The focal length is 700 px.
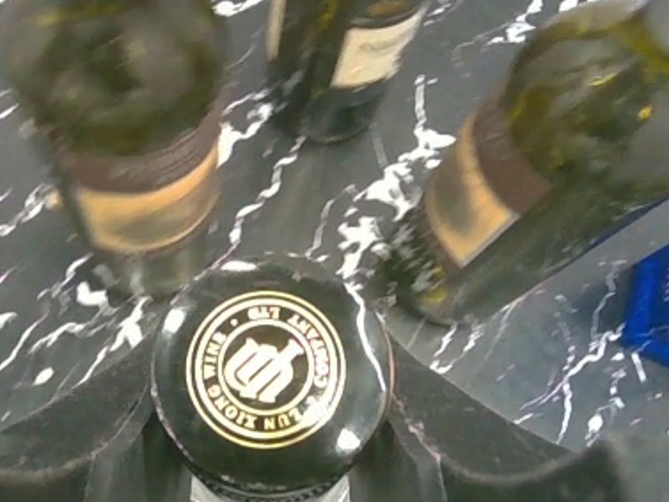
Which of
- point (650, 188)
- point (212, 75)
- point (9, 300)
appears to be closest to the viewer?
point (212, 75)

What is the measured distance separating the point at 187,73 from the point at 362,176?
0.226m

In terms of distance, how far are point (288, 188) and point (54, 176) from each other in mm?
180

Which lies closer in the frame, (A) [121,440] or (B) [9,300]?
(A) [121,440]

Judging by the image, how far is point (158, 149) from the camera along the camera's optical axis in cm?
21.8

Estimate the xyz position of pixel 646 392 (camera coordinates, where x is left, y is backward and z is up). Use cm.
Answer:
(-17.5, -40.7, -8.0)

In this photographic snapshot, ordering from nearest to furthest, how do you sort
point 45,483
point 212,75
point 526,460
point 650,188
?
point 45,483 < point 526,460 < point 212,75 < point 650,188

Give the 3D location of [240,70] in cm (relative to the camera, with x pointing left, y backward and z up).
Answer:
(6.0, -43.3, 11.4)

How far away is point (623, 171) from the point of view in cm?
22.8

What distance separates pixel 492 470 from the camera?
0.067m

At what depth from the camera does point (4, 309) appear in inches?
14.10

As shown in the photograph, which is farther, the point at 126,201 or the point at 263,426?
the point at 126,201

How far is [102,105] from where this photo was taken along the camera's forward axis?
0.653ft

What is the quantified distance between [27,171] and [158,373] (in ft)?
1.105

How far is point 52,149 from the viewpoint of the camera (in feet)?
0.725

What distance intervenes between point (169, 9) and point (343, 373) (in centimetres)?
14.6

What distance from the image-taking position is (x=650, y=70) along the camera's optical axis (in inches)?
8.20

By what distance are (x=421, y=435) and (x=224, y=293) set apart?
0.030 meters

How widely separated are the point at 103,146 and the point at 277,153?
0.212 m

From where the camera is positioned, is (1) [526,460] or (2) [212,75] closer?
(1) [526,460]

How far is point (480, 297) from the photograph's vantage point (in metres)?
0.348

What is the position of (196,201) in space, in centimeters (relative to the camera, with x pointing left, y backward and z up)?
(5.5, -27.5, 2.0)

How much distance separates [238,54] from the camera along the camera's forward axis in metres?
0.437
